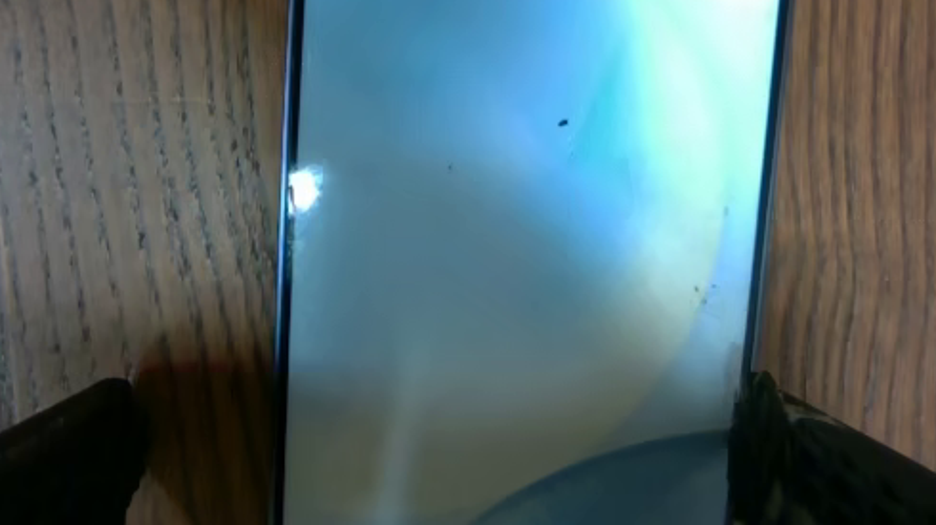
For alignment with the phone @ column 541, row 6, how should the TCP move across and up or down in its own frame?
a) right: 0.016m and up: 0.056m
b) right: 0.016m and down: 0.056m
a) right: 0.016m and up: 0.056m

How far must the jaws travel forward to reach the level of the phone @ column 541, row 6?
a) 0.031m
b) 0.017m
a) 0.031m

